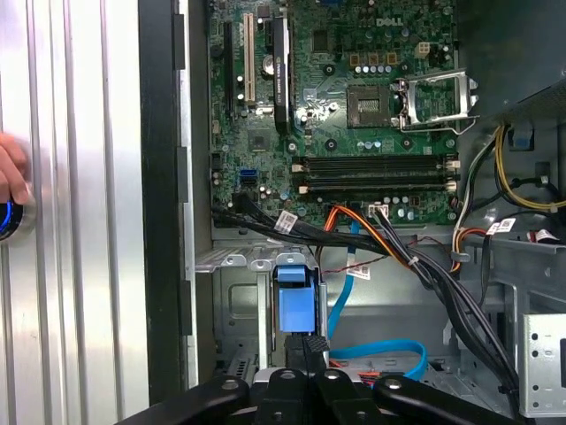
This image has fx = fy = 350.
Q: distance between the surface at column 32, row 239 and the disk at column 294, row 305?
0.323 m

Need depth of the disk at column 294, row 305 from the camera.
0.211 m

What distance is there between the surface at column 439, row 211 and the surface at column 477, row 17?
0.181 m

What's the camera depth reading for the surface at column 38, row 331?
0.375 m

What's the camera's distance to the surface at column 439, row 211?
0.347 m

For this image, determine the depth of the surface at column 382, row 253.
0.301 m

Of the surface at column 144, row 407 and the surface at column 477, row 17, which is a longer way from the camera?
the surface at column 144, row 407

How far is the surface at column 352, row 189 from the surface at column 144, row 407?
0.321 m

